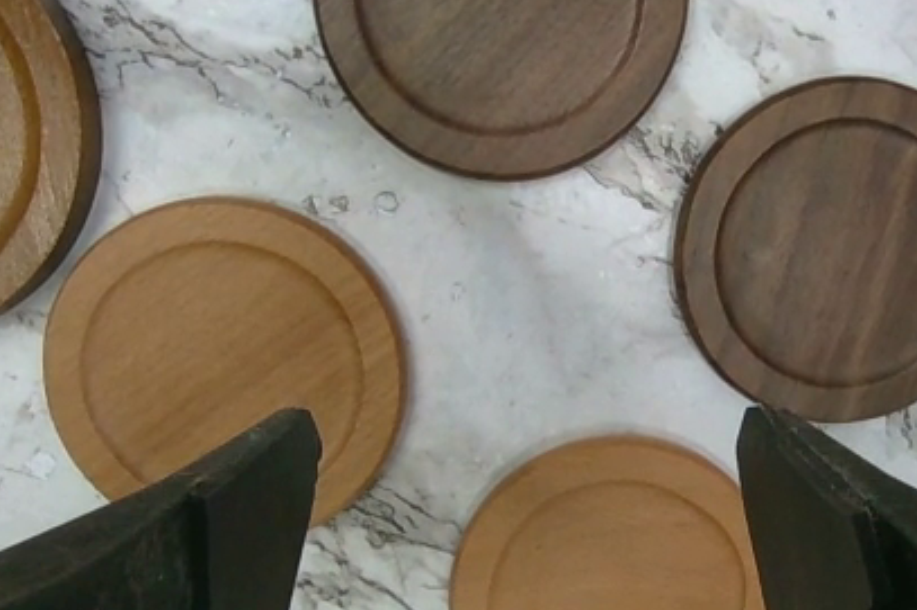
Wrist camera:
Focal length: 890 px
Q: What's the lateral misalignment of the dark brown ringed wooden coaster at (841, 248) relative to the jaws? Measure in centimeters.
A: 7.9 centimeters to the right.
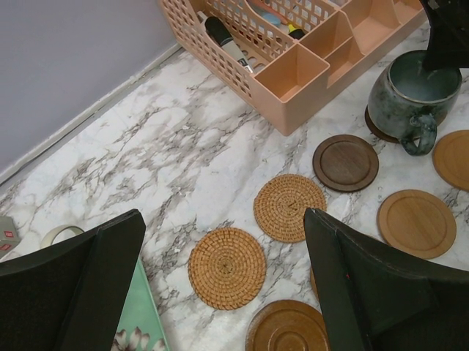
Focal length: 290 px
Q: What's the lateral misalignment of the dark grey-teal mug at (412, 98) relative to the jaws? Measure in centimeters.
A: 22.5 centimeters to the right.
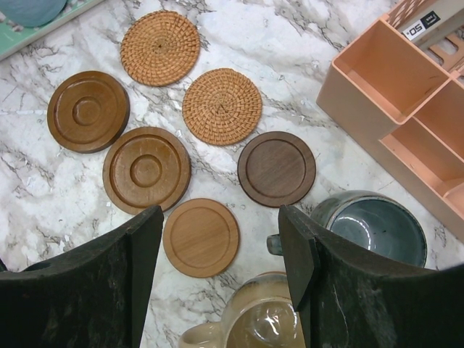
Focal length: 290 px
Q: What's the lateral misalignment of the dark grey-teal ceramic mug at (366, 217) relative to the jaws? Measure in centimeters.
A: 14.6 centimeters to the right.
